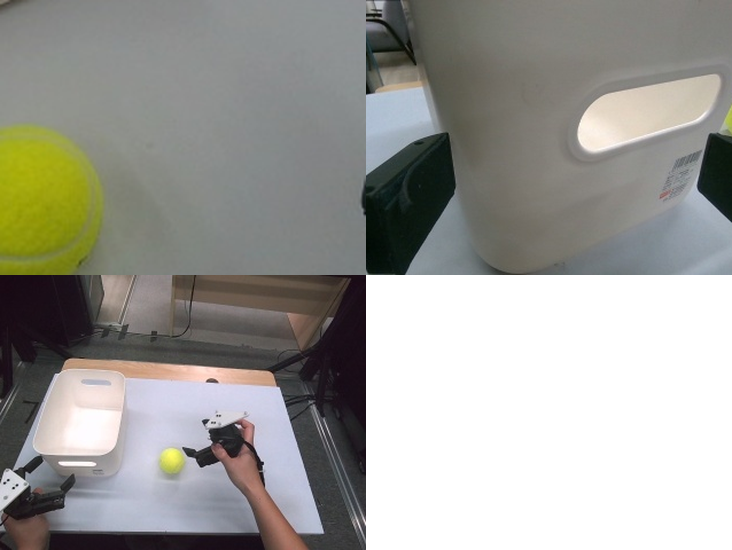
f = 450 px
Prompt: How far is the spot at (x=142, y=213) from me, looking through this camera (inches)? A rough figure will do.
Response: 9

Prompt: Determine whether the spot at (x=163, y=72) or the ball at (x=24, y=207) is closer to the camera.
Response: ball at (x=24, y=207)

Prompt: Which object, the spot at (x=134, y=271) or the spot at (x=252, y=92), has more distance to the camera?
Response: spot at (x=252, y=92)

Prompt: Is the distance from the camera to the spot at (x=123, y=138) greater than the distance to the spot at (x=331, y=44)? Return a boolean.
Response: false

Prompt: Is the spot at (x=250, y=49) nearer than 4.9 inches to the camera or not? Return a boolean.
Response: false

